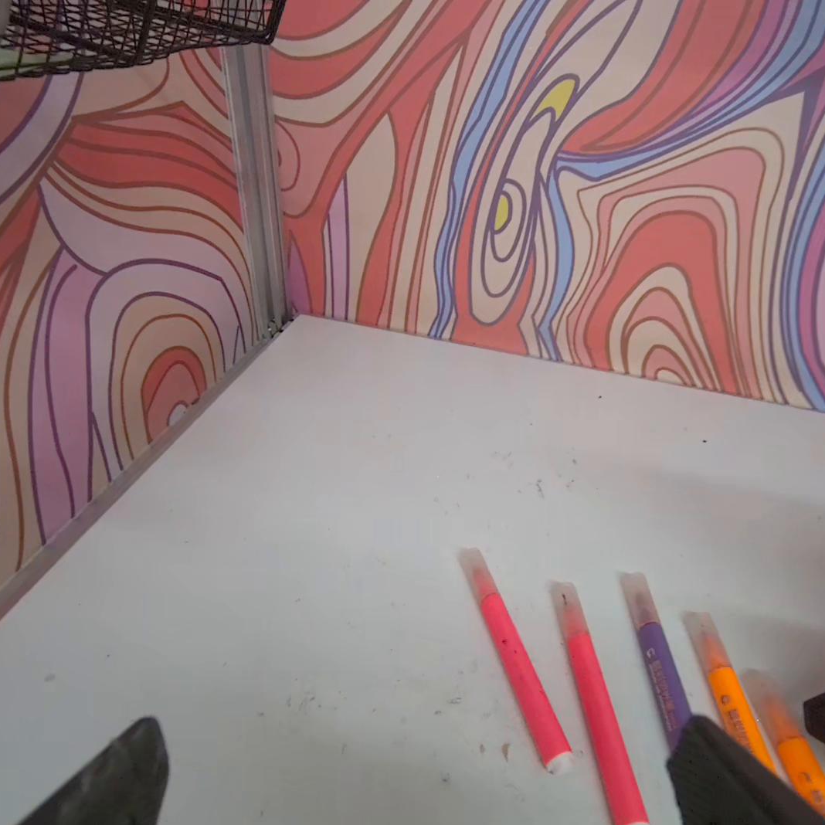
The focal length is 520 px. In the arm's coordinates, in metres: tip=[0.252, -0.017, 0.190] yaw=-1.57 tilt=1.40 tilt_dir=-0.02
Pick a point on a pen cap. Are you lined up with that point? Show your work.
Pen cap: pixel (566, 600)
Spot straight below the gripper: below the image
Error right in the image ≈ 0.115 m
Error up in the image ≈ 0.168 m
Image right, in the arm's axes = (cos(yaw), sin(yaw)) = (cos(-1.57), sin(-1.57)) = (0.001, -1.000)
Image up, in the arm's axes = (-sin(yaw), cos(yaw)) = (1.000, 0.001)
Move = error right · image right + error up · image up = 0.115 · (0.001, -1.000) + 0.168 · (1.000, 0.001) = (0.168, -0.115) m
New position = tip + move = (0.252, -0.017) + (0.168, -0.115) = (0.420, -0.132) m
Length of the move = √(0.168² + (-0.115)²) = 0.204 m
Lined up (within 0.02 m)? 0.204 ≥ 0.02, so no
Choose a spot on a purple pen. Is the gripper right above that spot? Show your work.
Purple pen: pixel (659, 648)
Spot straight below the gripper: below the image
Error right in the image ≈ 0.162 m
Error up in the image ≈ 0.136 m
Image right, in the arm's axes = (cos(yaw), sin(yaw)) = (cos(-1.57), sin(-1.57)) = (0.001, -1.000)
Image up, in the arm's axes = (-sin(yaw), cos(yaw)) = (1.000, 0.001)
Move = error right · image right + error up · image up = 0.162 · (0.001, -1.000) + 0.136 · (1.000, 0.001) = (0.136, -0.162) m
New position = tip + move = (0.252, -0.017) + (0.136, -0.162) = (0.388, -0.179) m
Length of the move = √(0.136² + (-0.162)²) = 0.212 m
Lined up (within 0.02 m)? 0.212 ≥ 0.02, so no
